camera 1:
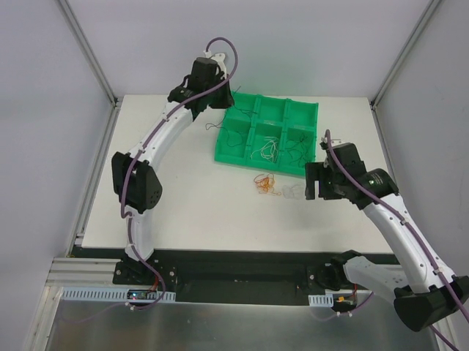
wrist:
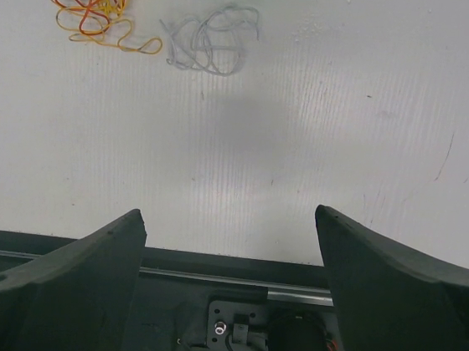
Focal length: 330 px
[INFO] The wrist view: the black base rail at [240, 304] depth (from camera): 370 millimeters
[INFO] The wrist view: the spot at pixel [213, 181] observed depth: 332 millimeters
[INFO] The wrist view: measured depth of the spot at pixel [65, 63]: 307 millimeters
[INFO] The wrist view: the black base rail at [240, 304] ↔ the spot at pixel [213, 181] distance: 149 millimeters
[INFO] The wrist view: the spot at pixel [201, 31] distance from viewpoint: 293 millimeters
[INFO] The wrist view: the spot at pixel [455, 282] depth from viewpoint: 63 millimeters
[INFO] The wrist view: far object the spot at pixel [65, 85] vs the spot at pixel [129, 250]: The spot at pixel [65, 85]
